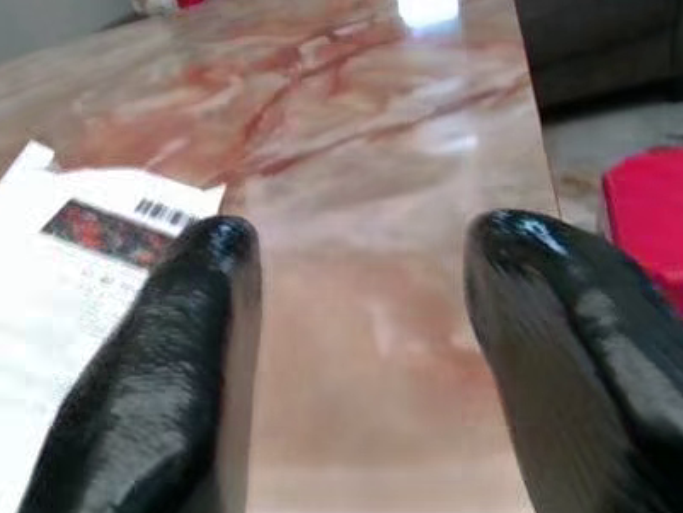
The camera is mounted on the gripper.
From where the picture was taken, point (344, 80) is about 17 inches away.
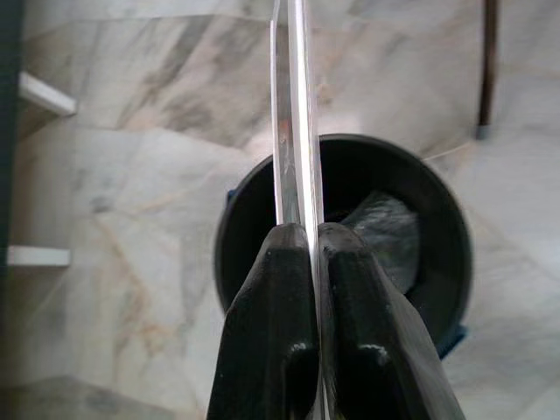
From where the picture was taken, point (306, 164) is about 4 inches away.
